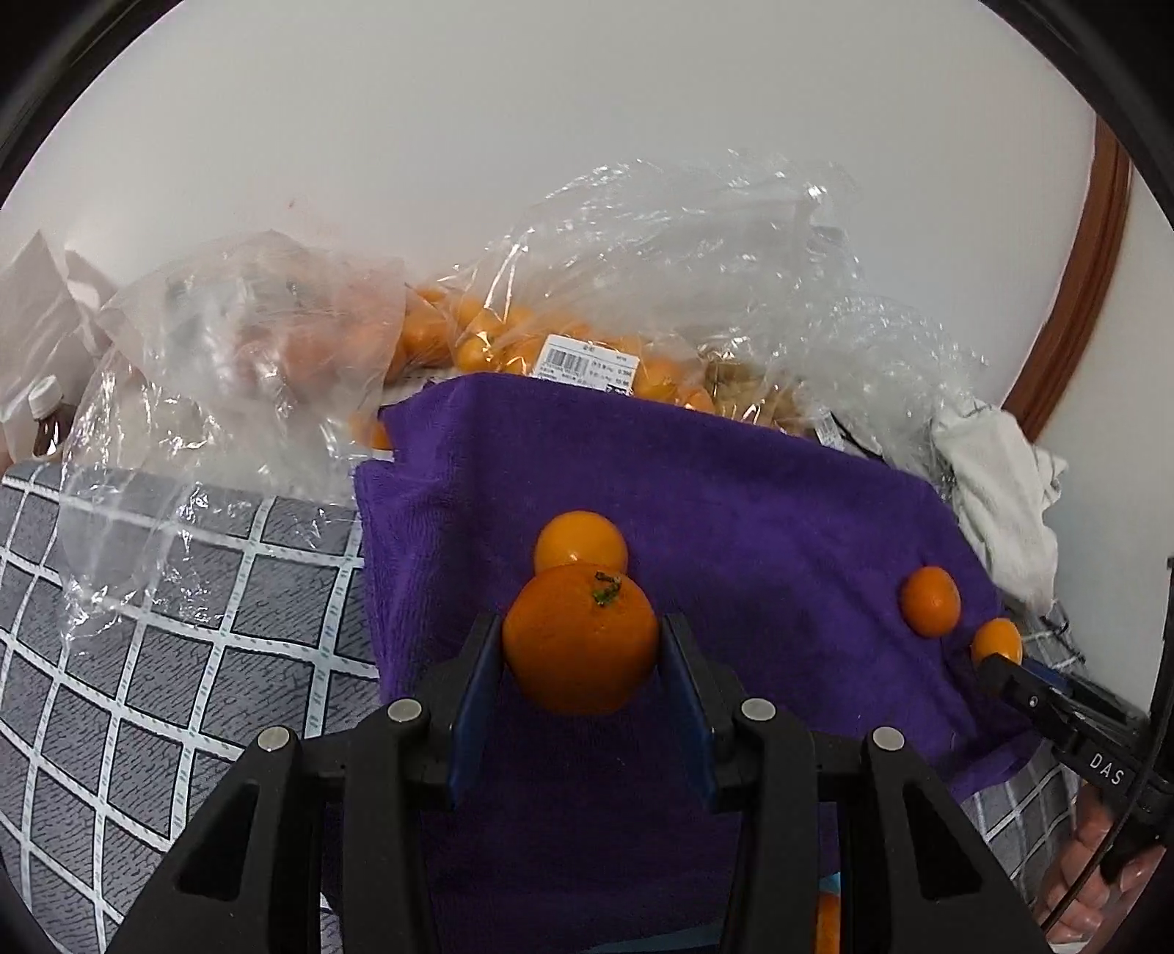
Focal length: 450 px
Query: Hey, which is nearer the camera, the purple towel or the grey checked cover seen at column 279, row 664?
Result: the grey checked cover
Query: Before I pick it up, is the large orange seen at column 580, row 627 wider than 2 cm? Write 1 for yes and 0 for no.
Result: 1
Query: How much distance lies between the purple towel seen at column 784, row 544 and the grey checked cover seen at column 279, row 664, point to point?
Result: 23.2 cm
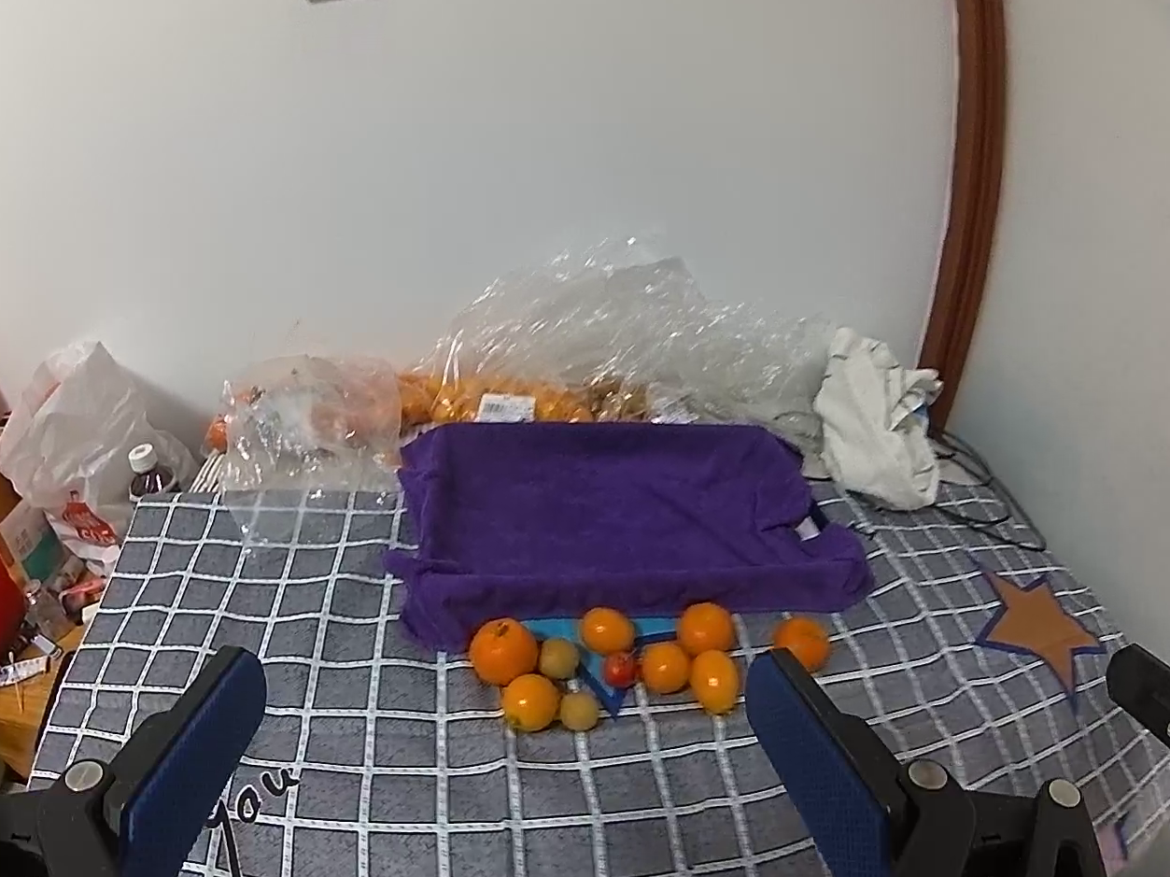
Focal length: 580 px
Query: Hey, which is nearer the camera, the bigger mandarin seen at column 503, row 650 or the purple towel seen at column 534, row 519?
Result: the bigger mandarin
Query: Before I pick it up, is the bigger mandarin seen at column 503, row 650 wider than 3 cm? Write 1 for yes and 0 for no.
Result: 1
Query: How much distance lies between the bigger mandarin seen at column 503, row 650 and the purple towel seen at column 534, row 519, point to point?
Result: 16.2 cm
